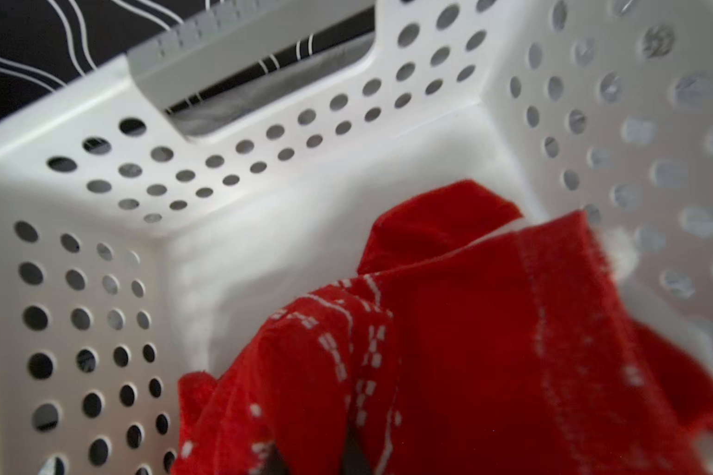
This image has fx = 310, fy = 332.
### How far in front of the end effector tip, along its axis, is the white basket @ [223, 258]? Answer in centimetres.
8.7 centimetres in the pointing direction.

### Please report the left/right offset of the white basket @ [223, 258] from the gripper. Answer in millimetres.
It comes to 53 millimetres to the left.

